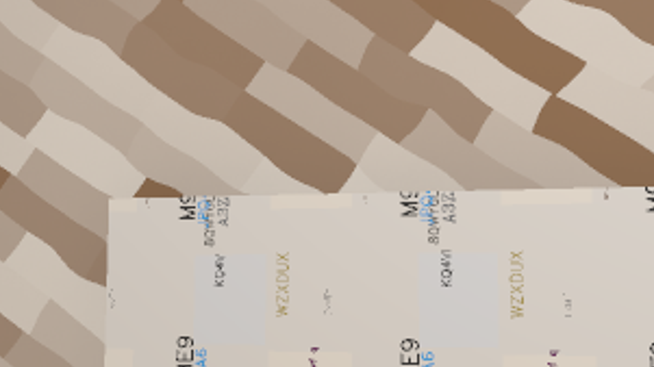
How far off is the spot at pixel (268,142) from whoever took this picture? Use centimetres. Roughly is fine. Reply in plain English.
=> The range from the camera to the spot at pixel (268,142) is 20 cm.
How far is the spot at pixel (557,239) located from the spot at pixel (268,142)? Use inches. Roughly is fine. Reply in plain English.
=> A straight line from the spot at pixel (557,239) to the spot at pixel (268,142) would be 3 in long.
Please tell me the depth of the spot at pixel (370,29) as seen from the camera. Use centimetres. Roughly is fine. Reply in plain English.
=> Measured from the camera, the spot at pixel (370,29) is 21 cm away.
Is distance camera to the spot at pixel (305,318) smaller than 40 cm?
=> yes
